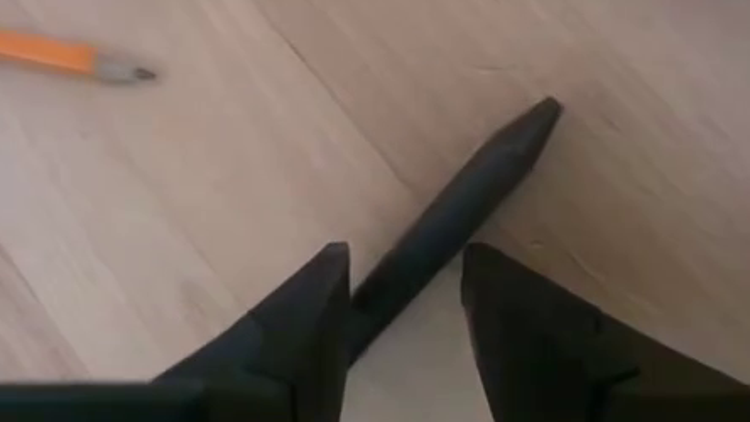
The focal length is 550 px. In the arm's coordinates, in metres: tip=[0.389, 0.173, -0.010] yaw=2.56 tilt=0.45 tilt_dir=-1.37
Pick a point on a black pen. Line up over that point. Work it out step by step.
Black pen: at (461, 210)
Going straight down, the gripper lands at: (420, 268)
Error right in the image ≈ 0.011 m
Error up in the image ≈ 0.013 m
Image right, in the arm's axes = (cos(yaw), sin(yaw)) = (cos(2.56), sin(2.56)) = (-0.836, 0.549)
Image up, in the arm's axes = (-sin(yaw), cos(yaw)) = (-0.549, -0.836)
Move = error right × image right + error up × image up = 0.011 × (-0.836, 0.549) + 0.013 × (-0.549, -0.836) = (-0.016, -0.005) m
Goal = tip + move = (0.389, 0.173) + (-0.016, -0.005) = (0.373, 0.168) m
Distance to move = √((-0.016)² + (-0.005)²) = 0.017 m
Lined up to begin with (within 0.02 m)? 0.017 < 0.02, so yes
